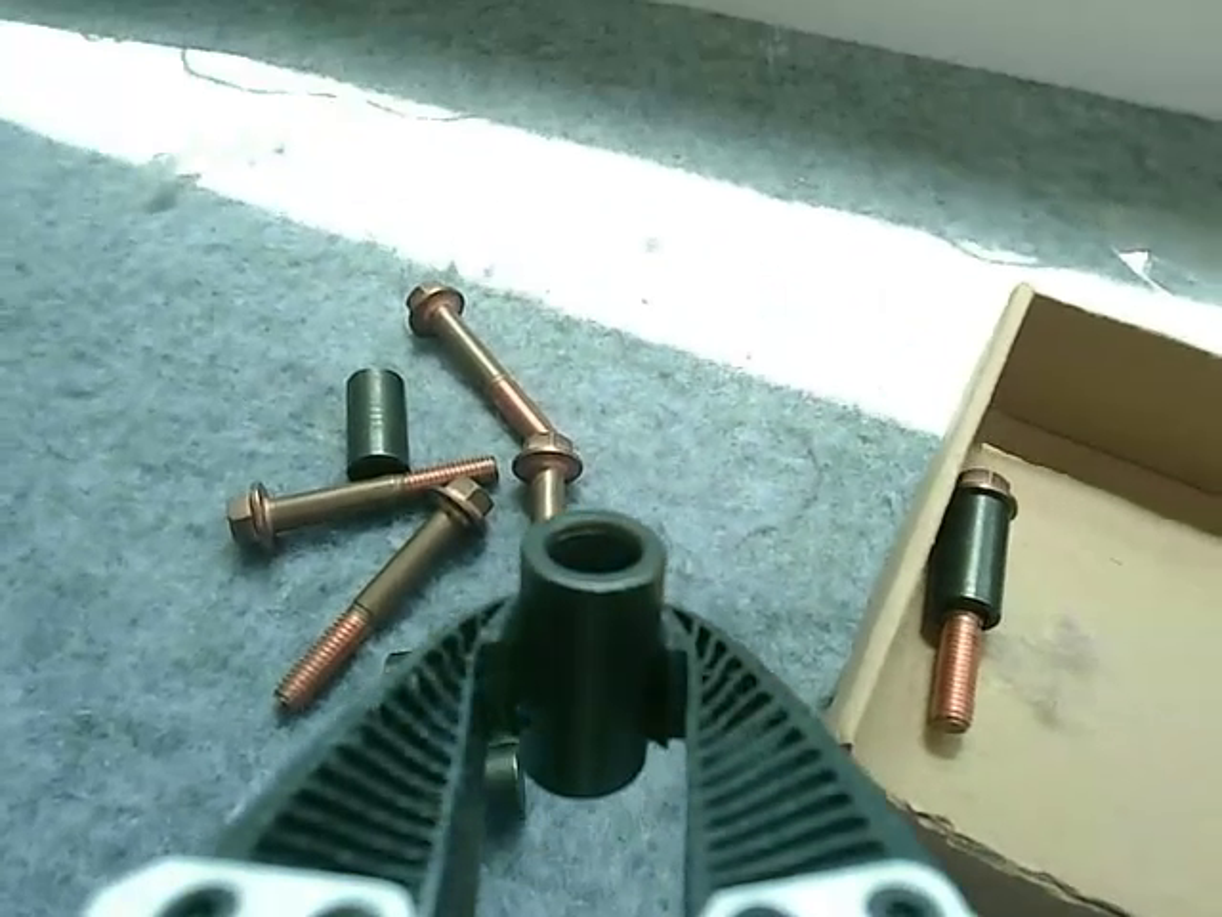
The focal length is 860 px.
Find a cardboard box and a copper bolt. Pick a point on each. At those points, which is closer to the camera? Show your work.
Cardboard box: pixel (1075, 807), depth ≈ 21.0 cm
Copper bolt: pixel (464, 501), depth ≈ 24.1 cm
Depths: 21.0 < 24.1
Closer: cardboard box
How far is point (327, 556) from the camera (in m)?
0.246
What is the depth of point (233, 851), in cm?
7.6
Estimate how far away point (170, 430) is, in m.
0.270
